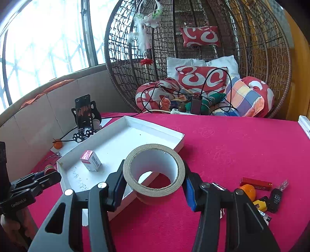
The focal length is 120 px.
Query: Check which of the surface at (228, 127) and the wicker egg chair near (174, 45) is farther from the camera.
Result: Farther: the wicker egg chair near (174, 45)
Query: What's the 3D distance the wicker egg chair near (174, 45) to the surface at (79, 161)?
Result: About 102.4 cm, straight-line.
Query: How distant is the surface at (124, 212) from the surface at (167, 138)?
Result: Somewhere around 22.4 cm.
Query: what is distance of the surface at (124, 212) to the camera
Result: Maybe 18.4 cm.
Query: Taking the surface at (79, 161) as the reference, how far behind it is the surface at (210, 35) in depth?
Result: It's 28.0 cm deeper.
